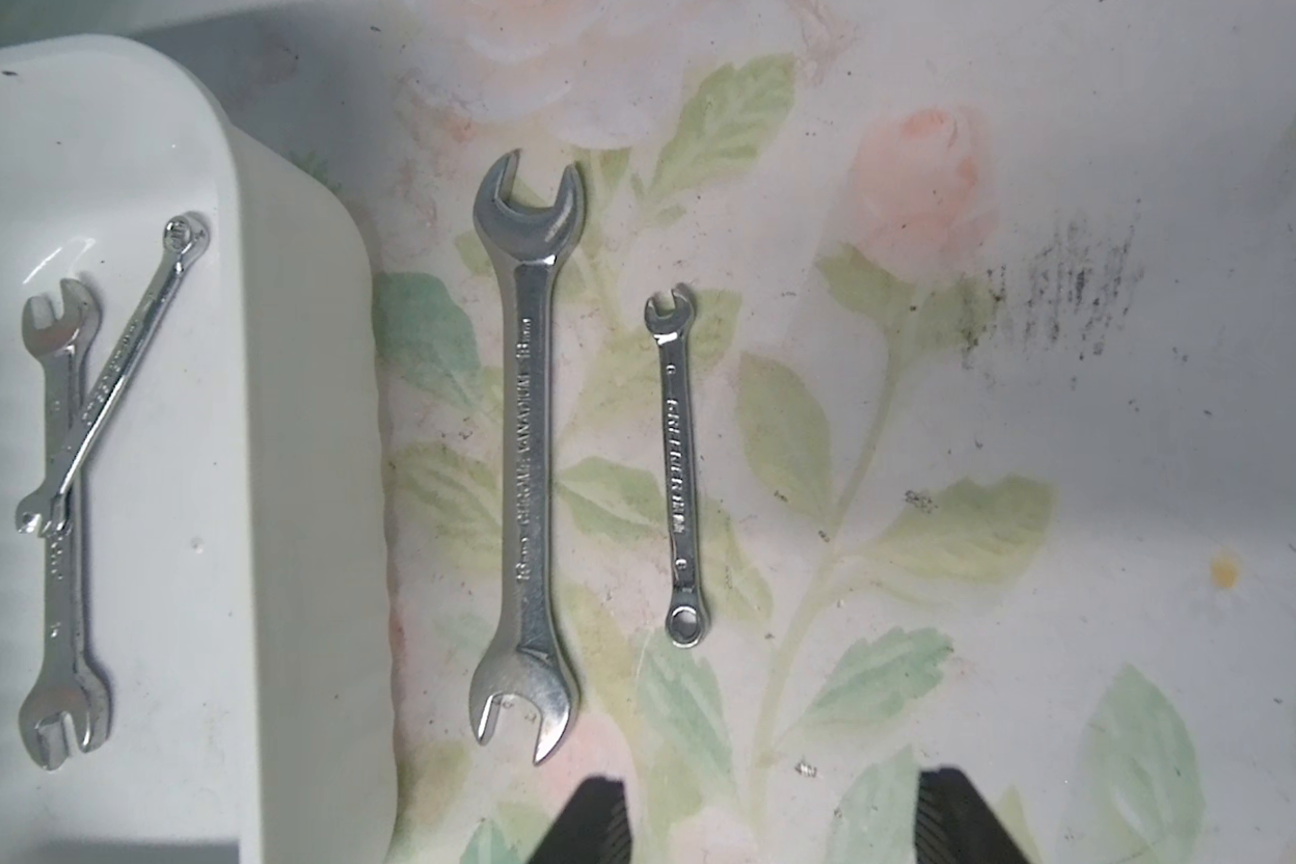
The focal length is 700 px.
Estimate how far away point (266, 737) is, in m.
0.16
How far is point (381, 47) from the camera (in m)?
0.24
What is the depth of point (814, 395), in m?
0.21
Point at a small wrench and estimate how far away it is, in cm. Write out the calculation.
Pixel: (186, 238)
Opposite edges: (31, 534), (198, 217)
Size in pixels = √((198 - 31)² + (534 - 217)²) = 358 px
True size ≈ 11.7 cm
Depth = focal length × true size / size in pixels = 700 × 11.7 / 358 = 22.9 cm
